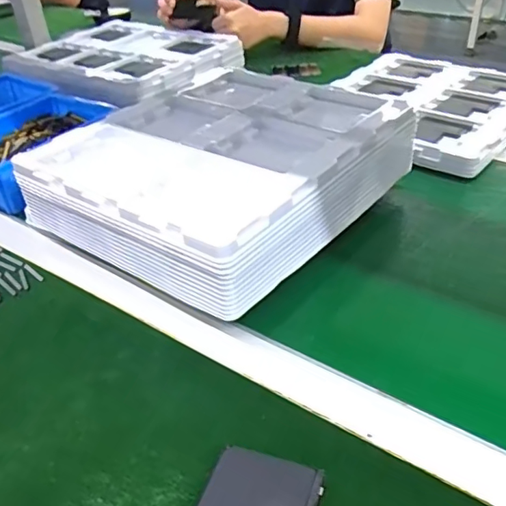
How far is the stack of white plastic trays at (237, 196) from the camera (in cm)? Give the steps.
Opposite edges: (70, 246), (404, 105)
Real size ≈ 38.2 cm
Size in pixels = sqrt((404 - 70)^2 + (246 - 105)^2) = 363 px
Focal length ≈ 540 px
Distance from the camera = focal length * real size / size in pixels = 540 * 38.2 / 363 = 56.8 cm
